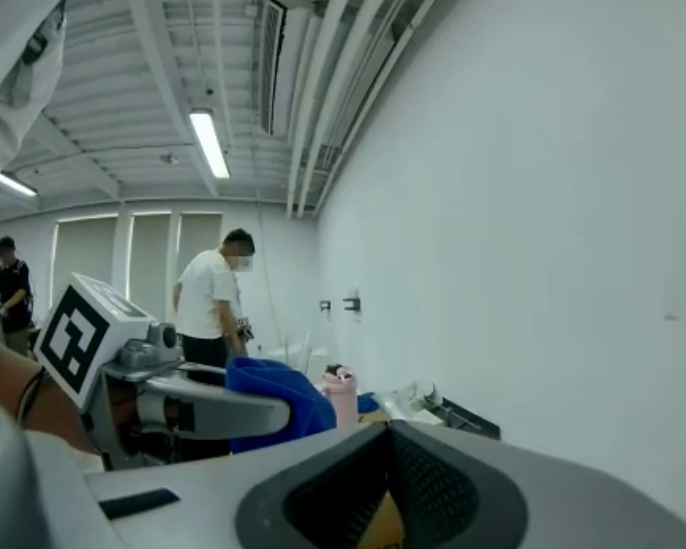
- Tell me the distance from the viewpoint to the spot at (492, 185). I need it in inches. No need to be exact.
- 25 inches
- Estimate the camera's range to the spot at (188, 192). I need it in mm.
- 3735 millimetres
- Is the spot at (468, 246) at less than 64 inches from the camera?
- yes
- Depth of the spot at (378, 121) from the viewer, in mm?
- 1611 millimetres
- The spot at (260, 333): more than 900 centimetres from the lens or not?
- no
